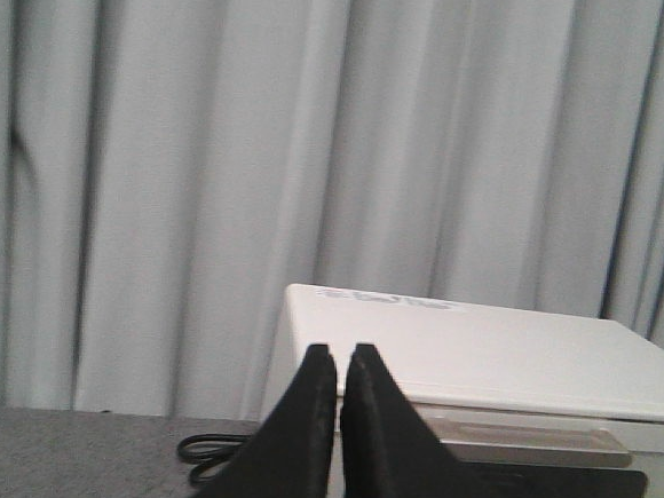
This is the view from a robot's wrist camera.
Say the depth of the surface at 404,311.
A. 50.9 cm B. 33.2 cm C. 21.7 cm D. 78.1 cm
A.

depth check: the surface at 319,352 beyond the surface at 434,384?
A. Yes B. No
B.

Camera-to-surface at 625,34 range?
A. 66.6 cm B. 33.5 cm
A.

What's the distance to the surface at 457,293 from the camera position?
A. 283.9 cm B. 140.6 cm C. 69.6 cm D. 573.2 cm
C.

